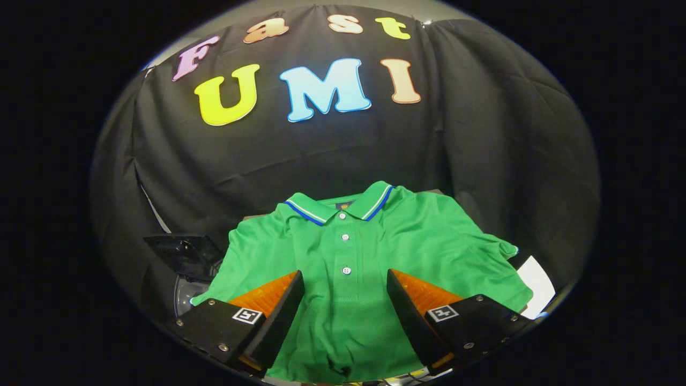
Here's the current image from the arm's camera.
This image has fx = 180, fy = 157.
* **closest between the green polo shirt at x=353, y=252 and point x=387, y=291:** Point x=387, y=291.
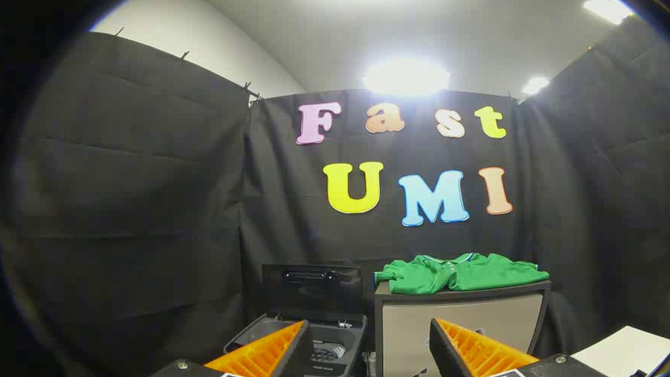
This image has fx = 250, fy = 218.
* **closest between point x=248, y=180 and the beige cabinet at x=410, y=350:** The beige cabinet at x=410, y=350.
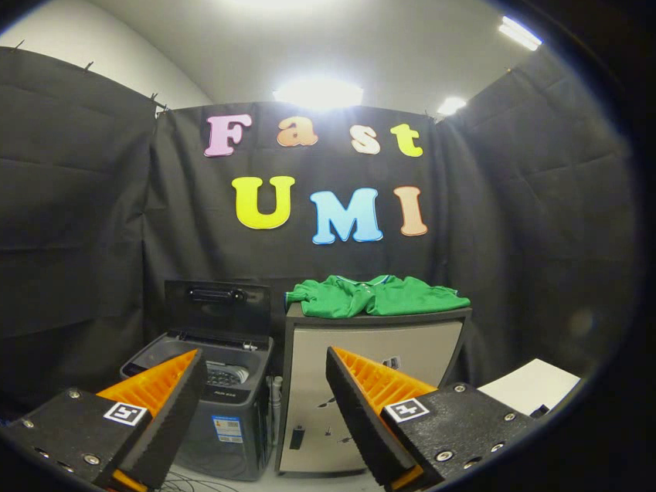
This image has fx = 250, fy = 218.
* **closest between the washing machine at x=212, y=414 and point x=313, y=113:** The washing machine at x=212, y=414.
